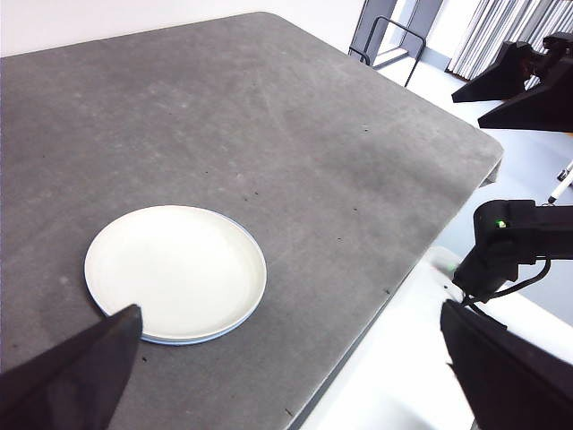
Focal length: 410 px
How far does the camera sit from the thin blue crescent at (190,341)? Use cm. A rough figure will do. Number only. 44
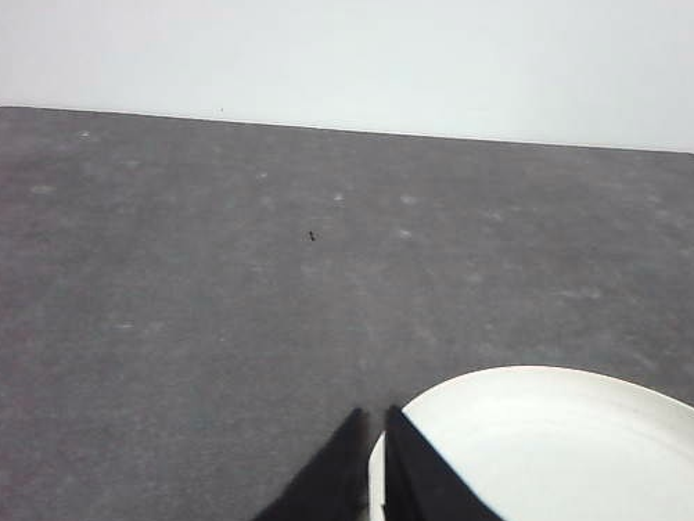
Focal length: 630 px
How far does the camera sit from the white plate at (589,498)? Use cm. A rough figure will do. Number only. 28
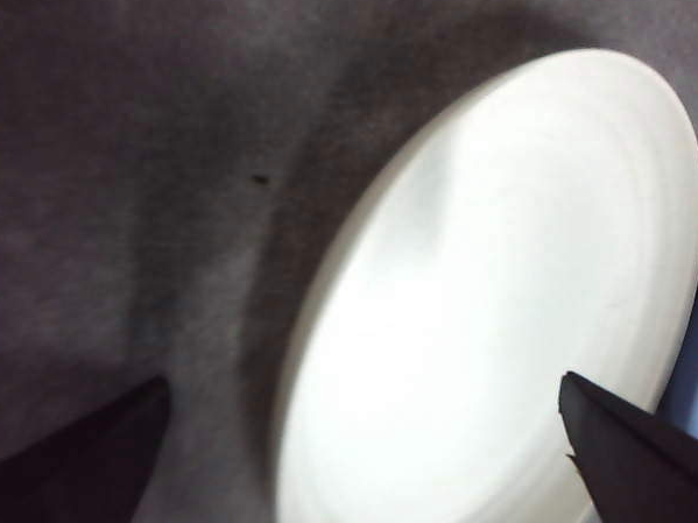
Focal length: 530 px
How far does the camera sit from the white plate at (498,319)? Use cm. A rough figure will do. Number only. 20
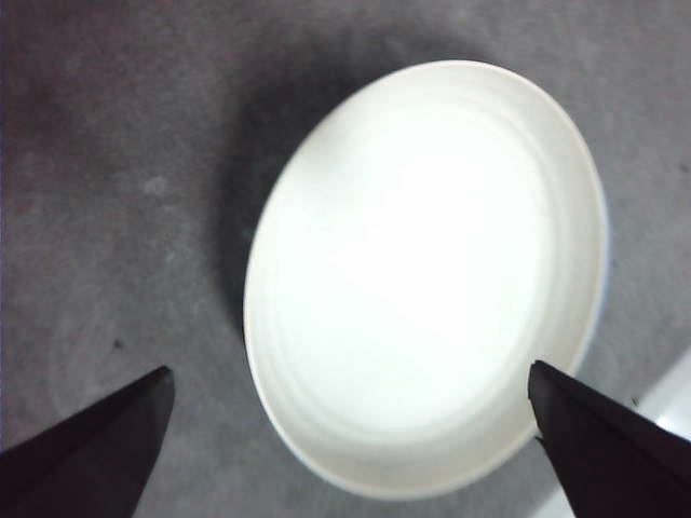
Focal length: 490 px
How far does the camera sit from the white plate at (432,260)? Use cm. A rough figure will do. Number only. 25
